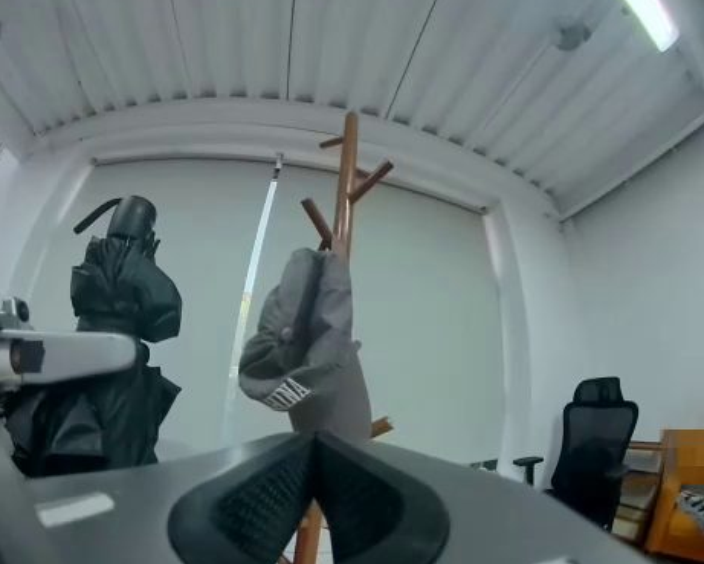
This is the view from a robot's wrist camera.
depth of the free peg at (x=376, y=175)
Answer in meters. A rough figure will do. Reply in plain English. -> I'd estimate 0.4 metres.
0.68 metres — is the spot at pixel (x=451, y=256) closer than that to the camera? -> No.
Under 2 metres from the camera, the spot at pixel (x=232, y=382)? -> Yes.
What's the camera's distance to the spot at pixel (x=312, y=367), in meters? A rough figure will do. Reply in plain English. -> The camera is 0.2 metres from the spot at pixel (x=312, y=367).
